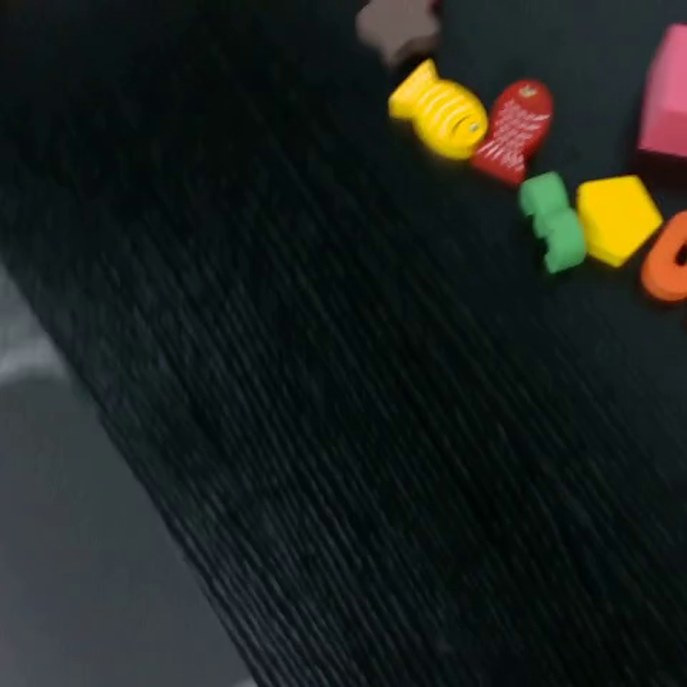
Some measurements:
Question: Set the gripper width for the pentagon: how wide is it?
Answer: 1.2in

